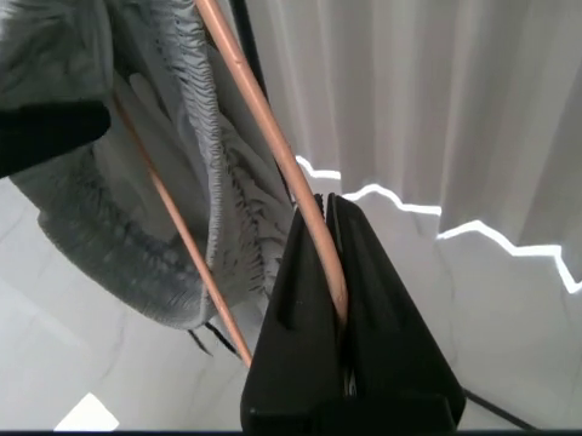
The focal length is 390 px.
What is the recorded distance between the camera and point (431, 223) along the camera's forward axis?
144.5cm

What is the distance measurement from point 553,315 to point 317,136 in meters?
1.01

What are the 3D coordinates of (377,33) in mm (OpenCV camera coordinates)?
(248, -525, 1102)

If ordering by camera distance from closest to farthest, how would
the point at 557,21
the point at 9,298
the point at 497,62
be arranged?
the point at 557,21, the point at 497,62, the point at 9,298

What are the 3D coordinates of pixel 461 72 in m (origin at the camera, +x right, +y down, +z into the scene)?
(0.452, -0.386, 1.023)

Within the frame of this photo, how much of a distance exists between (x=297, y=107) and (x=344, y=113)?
0.24 meters

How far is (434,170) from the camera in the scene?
1333 millimetres

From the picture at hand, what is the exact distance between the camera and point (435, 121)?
1.19 metres

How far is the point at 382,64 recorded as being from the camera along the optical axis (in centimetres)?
116.2

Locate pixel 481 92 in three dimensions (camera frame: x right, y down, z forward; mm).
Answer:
(511, -334, 1029)

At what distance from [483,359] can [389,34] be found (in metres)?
0.96

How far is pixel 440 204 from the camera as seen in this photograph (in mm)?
1359

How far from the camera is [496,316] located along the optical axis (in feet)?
3.86

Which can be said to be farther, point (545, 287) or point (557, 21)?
point (545, 287)

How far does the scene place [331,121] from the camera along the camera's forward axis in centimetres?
143.3

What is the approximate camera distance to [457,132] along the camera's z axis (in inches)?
45.04

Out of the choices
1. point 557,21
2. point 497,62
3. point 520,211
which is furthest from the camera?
point 520,211

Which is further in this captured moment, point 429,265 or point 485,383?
point 429,265

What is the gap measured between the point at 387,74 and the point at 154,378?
119.9 centimetres

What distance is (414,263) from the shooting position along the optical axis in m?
1.35

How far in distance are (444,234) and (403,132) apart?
404mm

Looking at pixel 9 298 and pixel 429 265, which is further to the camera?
pixel 9 298

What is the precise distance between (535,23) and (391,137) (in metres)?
0.55
